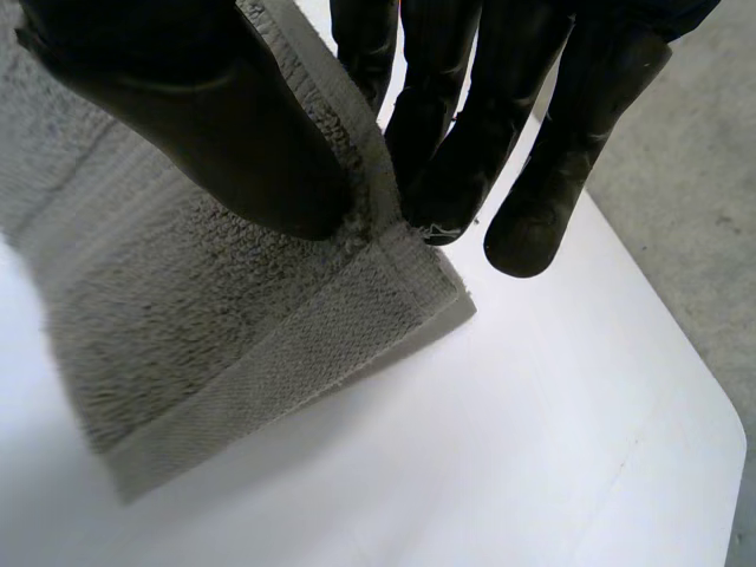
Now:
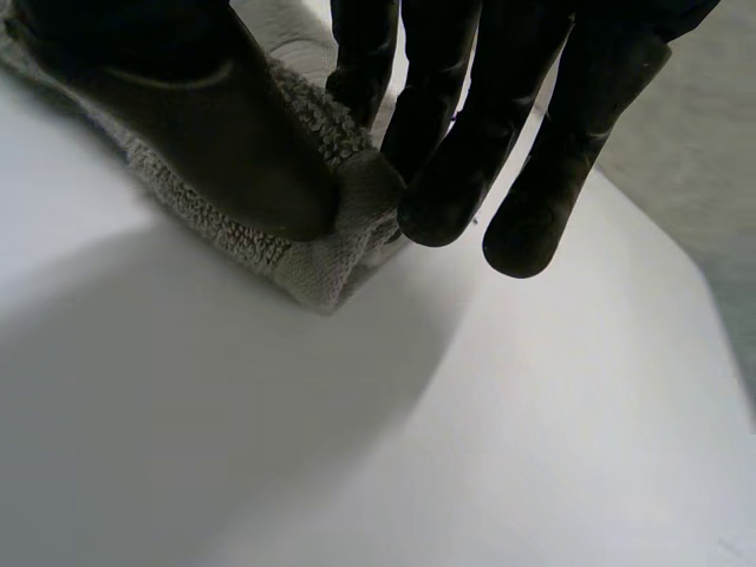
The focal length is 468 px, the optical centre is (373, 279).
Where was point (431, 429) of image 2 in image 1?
[390, 538]
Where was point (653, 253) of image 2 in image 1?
[689, 411]
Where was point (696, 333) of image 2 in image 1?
[698, 505]
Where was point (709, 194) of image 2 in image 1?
out of view
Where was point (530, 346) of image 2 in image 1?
[501, 489]
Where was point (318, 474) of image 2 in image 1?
[302, 550]
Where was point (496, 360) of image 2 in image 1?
[465, 495]
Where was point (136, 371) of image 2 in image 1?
[217, 461]
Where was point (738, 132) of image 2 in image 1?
out of view
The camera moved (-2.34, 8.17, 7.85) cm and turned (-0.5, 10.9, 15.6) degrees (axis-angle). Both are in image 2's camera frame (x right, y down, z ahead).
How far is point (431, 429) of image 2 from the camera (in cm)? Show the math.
Same point in image 1: (390, 538)
Lens distortion: small
Corrected for the turn = (390, 538) rotated by (0.5, -10.9, -15.6) degrees = (370, 530)
Shift in y = 530 − 429 = 101 px
Pixels from centre = 530 − 279 = 251 px
Depth = (focal length × move down − pixels from centre × move ahead) / shift = (468 × 8.17 − 251 × 7.85) / 101 = (3823.56 − 1970.35) / 101 = 1853.21 / 101 = 18.3 cm
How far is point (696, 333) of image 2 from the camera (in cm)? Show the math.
Same point in image 1: (698, 505)
Lens distortion: small
Corrected for the turn = (698, 505) rotated by (0.5, -10.9, -15.6) degrees = (621, 402)
Shift in x = 621 − 696 = -75 px
Pixels from centre = 621 − 373 = 248 px
Depth = (focal length × move right − pixels from centre × move ahead) / shift = (468 × (-2.34) − 248 × 7.85) / (-75) = (-1095.12 − 1946.8) / (-75) = -3041.92 / (-75) = 40.6 cm
